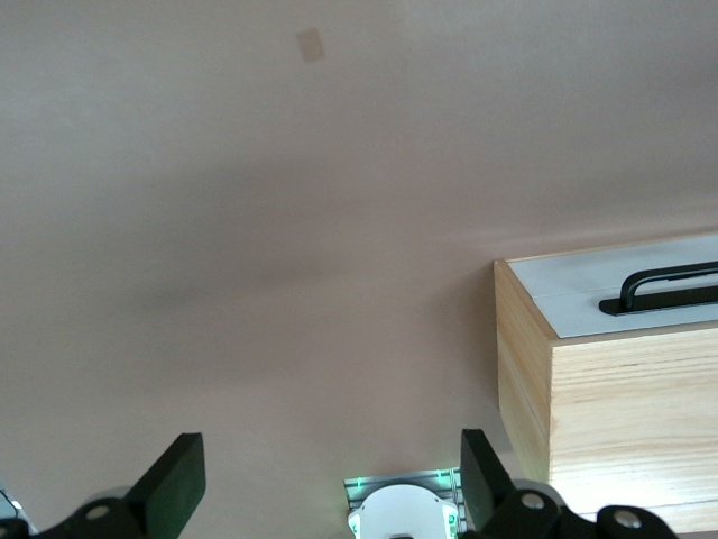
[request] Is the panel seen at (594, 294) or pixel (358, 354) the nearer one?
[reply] The panel seen at (594, 294)
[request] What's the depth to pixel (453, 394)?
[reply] About 64.9 cm
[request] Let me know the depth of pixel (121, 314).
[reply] About 60.6 cm
